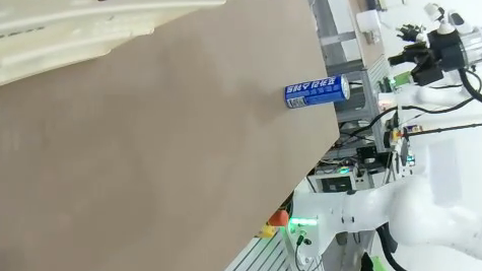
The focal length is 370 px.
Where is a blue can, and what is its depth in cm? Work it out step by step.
Position in the image: (329, 90)
Edge pixels: (285, 96), (349, 87)
Span in pixels = √((349 - 285)² + (96 - 87)²) = 65 px
Physical span ≈ 13.3 cm
Depth = focal length × physical span / span in pixels = 370 × 13.3 / 65 = 75.7 cm
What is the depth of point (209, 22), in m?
0.55
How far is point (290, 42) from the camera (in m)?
0.82
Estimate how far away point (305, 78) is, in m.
0.88
